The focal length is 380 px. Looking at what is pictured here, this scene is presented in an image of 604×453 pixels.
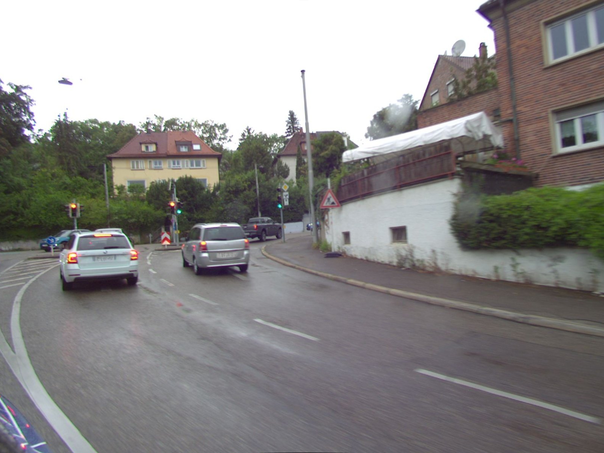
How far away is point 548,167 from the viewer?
478 inches

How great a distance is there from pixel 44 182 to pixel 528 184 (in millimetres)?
49447

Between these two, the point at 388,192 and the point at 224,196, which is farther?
the point at 224,196

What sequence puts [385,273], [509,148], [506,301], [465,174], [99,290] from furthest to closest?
1. [509,148]
2. [385,273]
3. [465,174]
4. [99,290]
5. [506,301]

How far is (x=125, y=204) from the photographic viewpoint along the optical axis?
44.3 m

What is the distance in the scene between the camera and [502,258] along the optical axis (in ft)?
28.2

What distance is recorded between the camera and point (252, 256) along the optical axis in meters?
11.8

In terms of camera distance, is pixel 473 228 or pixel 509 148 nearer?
pixel 473 228

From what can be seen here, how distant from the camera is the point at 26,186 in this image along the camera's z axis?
1789 inches

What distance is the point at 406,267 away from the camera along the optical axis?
36.3ft

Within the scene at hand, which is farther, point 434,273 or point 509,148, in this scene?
point 509,148

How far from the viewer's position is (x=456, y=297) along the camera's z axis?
7967mm

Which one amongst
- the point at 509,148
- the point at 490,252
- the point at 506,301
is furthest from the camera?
the point at 509,148

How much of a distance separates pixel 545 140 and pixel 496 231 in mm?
5980

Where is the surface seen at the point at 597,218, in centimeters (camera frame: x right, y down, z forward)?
(532, -13, 672)

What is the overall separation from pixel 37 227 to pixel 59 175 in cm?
1611

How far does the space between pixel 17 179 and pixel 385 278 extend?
5220cm

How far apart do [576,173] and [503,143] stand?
249 cm

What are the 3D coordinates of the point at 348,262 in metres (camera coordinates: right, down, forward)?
(1.78, 1.32, 14.25)

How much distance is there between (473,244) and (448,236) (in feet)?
3.14

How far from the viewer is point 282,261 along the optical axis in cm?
1650

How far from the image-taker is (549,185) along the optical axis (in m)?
12.2

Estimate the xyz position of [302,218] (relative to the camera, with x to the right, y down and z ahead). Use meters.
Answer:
(0.02, -1.07, 50.53)
